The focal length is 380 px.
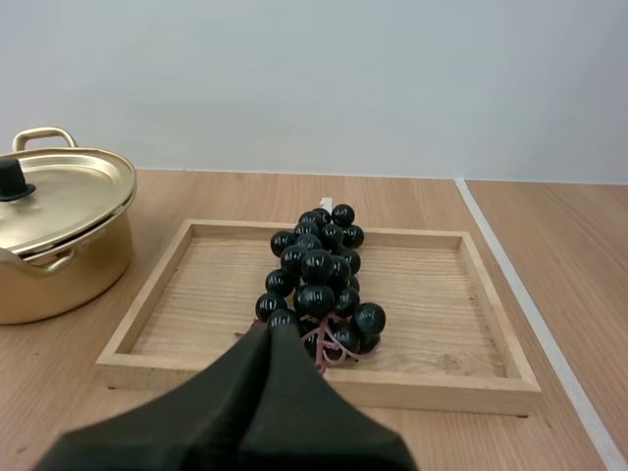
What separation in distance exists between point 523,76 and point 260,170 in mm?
317

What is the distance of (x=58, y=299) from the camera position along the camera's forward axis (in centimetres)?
27.6

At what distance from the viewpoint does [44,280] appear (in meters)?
0.26

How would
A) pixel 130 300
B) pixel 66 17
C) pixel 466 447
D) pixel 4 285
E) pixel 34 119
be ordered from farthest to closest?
1. pixel 34 119
2. pixel 66 17
3. pixel 130 300
4. pixel 4 285
5. pixel 466 447

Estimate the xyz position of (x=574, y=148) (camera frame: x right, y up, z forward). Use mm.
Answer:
(306, 107, 449)

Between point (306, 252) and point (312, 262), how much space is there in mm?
16

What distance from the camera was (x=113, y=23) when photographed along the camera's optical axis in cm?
39.5

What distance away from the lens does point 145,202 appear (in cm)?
42.8

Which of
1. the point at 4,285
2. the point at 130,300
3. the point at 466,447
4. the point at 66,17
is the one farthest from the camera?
the point at 66,17

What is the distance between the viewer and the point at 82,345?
0.27m

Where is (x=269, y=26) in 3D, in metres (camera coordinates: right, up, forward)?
(-0.049, 0.218, 0.389)

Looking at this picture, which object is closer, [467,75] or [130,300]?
[130,300]

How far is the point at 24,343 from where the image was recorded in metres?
0.27

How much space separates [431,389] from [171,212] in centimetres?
31.5

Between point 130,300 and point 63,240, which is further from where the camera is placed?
point 130,300

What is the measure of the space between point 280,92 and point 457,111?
20.2 cm

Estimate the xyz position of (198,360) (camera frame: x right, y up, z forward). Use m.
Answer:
(-0.077, -0.080, 0.249)

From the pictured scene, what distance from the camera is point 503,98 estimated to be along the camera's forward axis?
1.378 ft

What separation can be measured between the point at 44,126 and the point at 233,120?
0.783 ft

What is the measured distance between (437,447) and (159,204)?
357 millimetres

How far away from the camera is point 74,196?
0.29m

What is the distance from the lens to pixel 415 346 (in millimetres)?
260

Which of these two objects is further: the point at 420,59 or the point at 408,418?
the point at 420,59
